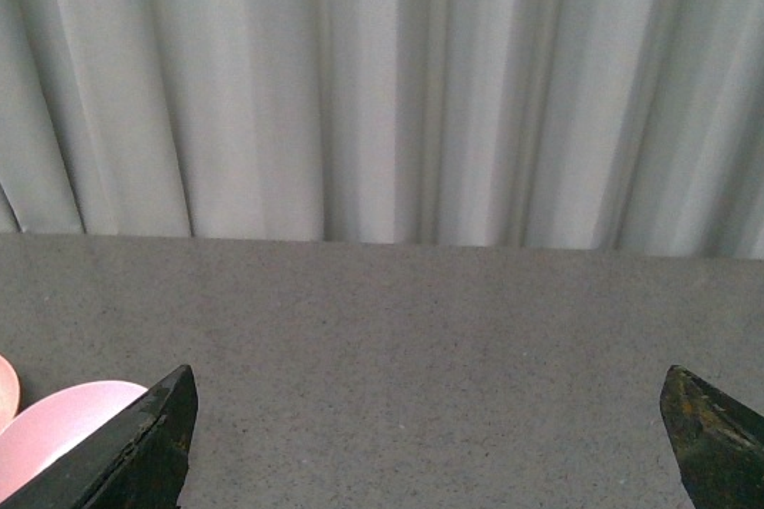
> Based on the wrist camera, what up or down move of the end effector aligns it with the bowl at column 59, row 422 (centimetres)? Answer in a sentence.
Relative to where the jaws point in the wrist view, the bowl at column 59, row 422 is 26.5 centimetres down.
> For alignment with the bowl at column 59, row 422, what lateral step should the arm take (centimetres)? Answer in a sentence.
In the left-right direction, the bowl at column 59, row 422 is displaced from the claw by 25.2 centimetres to the left.
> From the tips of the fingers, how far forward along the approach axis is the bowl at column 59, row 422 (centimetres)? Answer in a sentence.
The forward distance from the fingertips along the gripper's pointing direction to the bowl at column 59, row 422 is 23.6 centimetres.
